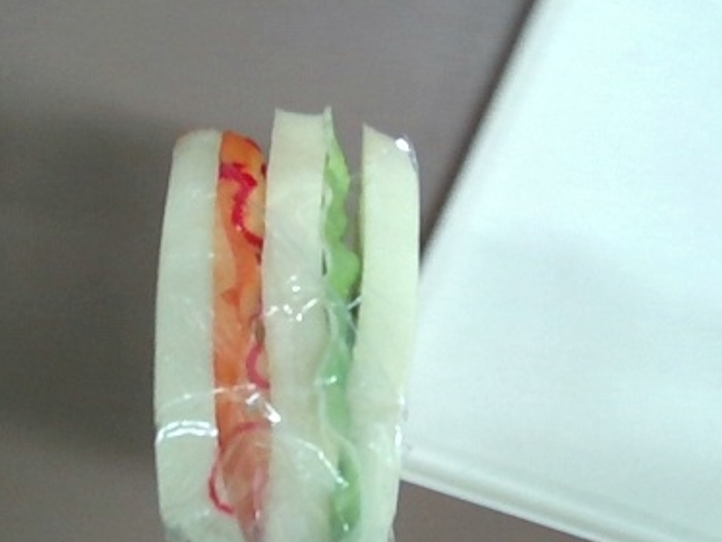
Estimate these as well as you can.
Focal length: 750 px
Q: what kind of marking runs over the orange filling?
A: it has squiggly red or pink lines running over it.
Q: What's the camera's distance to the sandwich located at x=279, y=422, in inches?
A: 4.5
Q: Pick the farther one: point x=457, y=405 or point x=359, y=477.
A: point x=457, y=405
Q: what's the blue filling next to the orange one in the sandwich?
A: it's green, not blue
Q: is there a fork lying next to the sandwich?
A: no, there's no fork in view.
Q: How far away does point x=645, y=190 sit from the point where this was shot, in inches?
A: 13.2
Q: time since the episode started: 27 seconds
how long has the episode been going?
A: it's been going for 27 seconds.
